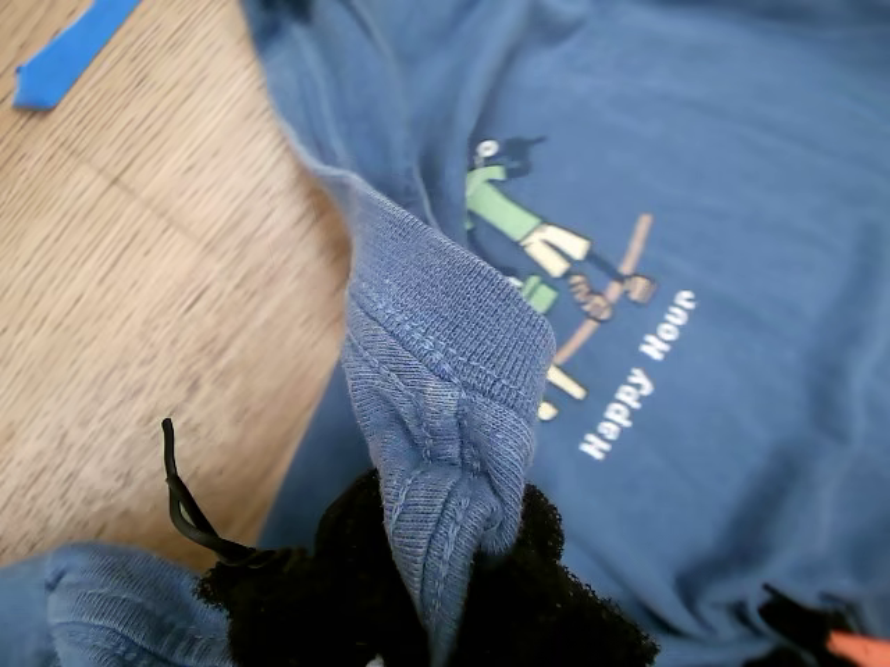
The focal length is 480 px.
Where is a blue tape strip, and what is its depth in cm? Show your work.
Location: (50, 72)
Opposite edges: (56, 36), (89, 63)
Apparent size = √((89 - 56)² + (63 - 36)²) = 43 px
Actual size ≈ 1.6 cm
Depth = focal length × actual size / apparent size = 480 × 1.6 / 43 = 17.9 cm
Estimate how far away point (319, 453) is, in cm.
17.6
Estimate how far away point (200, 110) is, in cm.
17.9
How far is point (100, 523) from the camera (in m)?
0.168
